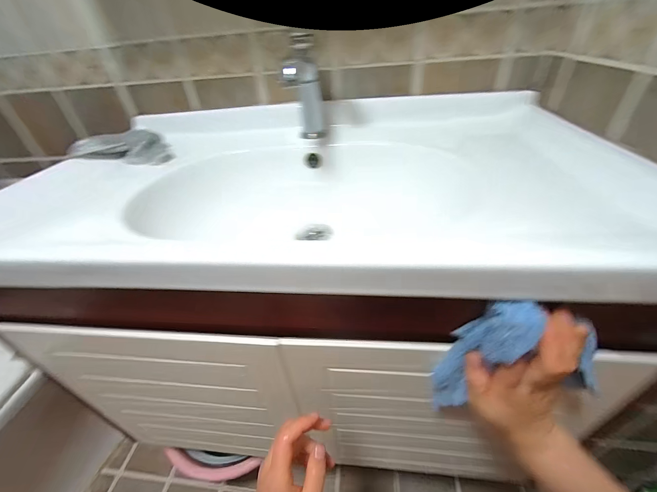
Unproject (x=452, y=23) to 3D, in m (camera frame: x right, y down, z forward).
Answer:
(0.209, -0.376, 0.482)

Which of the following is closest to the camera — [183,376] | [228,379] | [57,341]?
[57,341]

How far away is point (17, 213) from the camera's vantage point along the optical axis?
1.225ft

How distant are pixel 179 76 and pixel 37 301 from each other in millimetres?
476

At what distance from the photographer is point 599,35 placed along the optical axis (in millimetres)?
380

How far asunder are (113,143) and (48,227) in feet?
0.625

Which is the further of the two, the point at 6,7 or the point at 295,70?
the point at 6,7

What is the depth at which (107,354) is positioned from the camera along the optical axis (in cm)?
47.9

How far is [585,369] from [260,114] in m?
0.681

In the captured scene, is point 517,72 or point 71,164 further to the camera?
point 517,72

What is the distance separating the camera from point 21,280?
1.213 ft

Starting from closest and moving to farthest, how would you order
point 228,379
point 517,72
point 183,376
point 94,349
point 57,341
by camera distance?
point 57,341
point 94,349
point 517,72
point 183,376
point 228,379

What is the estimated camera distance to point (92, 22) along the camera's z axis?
1.743 feet

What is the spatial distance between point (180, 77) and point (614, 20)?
2.304 ft

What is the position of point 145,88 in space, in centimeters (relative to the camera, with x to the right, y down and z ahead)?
(-39.9, -34.4, 62.1)

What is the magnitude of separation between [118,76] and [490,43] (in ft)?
2.373

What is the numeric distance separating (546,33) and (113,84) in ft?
2.700

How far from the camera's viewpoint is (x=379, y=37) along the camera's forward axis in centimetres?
50.5

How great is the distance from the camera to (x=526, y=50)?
0.490 m

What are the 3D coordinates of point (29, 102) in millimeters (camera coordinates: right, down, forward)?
(-667, -320, 636)

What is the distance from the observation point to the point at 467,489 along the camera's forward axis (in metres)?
0.811

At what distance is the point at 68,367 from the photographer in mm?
431
